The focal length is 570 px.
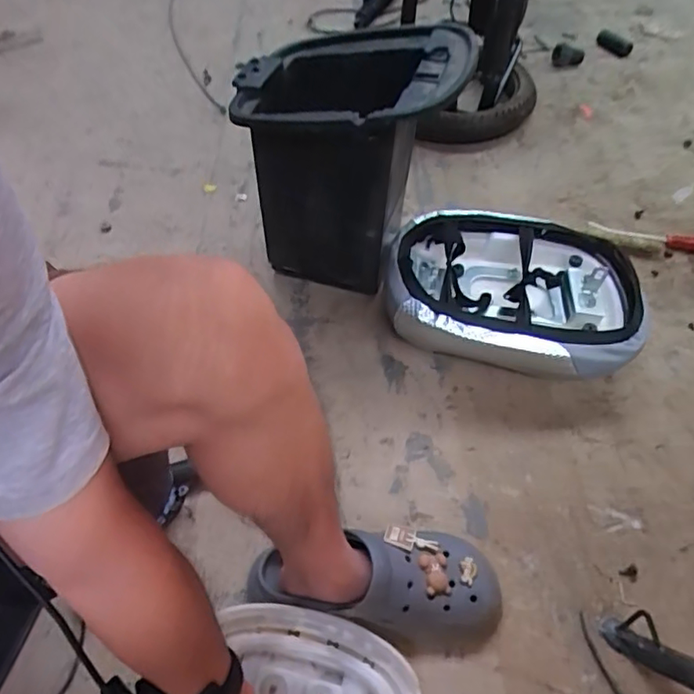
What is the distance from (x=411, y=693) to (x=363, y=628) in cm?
7.5

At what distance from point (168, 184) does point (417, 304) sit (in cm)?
55.5

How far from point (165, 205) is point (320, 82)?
1.265 feet

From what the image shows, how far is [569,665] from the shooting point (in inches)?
24.10

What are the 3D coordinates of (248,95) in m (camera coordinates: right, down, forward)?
(-0.123, -0.313, 0.714)

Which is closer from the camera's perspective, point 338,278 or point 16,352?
point 16,352

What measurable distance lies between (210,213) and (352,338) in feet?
1.247

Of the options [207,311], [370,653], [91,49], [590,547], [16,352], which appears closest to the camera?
[16,352]

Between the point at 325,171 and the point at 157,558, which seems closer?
the point at 157,558

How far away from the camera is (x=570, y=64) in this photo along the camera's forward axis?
4.257 feet

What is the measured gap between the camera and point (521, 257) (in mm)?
866

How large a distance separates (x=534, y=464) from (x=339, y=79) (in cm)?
56.2

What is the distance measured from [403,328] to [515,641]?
401 mm

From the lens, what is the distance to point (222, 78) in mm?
1206

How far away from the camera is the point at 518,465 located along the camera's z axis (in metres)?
0.749

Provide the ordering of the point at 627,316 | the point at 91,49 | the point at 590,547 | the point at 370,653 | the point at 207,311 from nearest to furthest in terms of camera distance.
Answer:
1. the point at 207,311
2. the point at 370,653
3. the point at 590,547
4. the point at 627,316
5. the point at 91,49

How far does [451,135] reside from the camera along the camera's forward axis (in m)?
1.046

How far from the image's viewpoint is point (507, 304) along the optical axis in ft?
2.662

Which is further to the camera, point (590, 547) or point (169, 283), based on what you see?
point (590, 547)

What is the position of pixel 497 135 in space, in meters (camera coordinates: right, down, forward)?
(0.285, -0.400, 1.087)

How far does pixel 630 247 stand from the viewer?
0.984 meters

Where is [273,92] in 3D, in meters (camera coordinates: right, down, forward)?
(-0.094, -0.326, 0.735)

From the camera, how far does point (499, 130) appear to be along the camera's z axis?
106.4 cm
